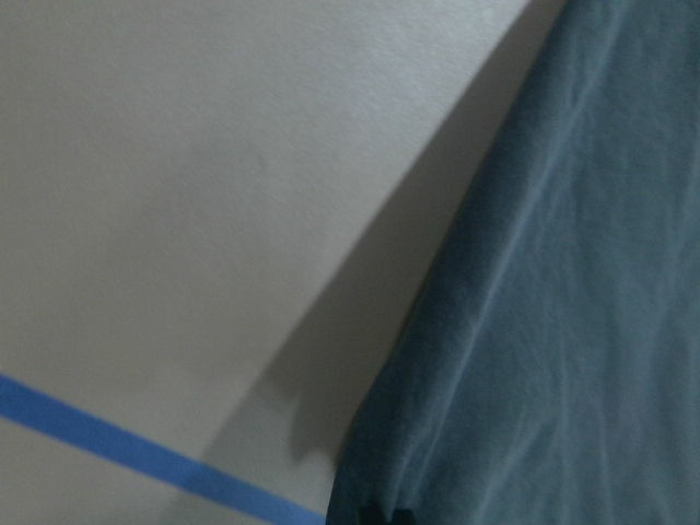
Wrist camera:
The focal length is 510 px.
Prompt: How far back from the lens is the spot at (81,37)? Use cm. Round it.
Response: The estimated depth of the spot at (81,37) from the camera is 13 centimeters.

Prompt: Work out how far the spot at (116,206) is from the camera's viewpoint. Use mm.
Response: In this image, the depth of the spot at (116,206) is roughly 147 millimeters.

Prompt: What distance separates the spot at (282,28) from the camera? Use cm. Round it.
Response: The range from the camera to the spot at (282,28) is 16 centimeters.

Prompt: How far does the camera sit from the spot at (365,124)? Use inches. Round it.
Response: The estimated depth of the spot at (365,124) from the camera is 7 inches.

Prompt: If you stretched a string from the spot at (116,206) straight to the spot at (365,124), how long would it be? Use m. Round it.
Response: A string stretched from the spot at (116,206) to the spot at (365,124) would measure 0.08 meters.

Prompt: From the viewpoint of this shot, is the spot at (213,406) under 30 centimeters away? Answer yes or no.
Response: yes

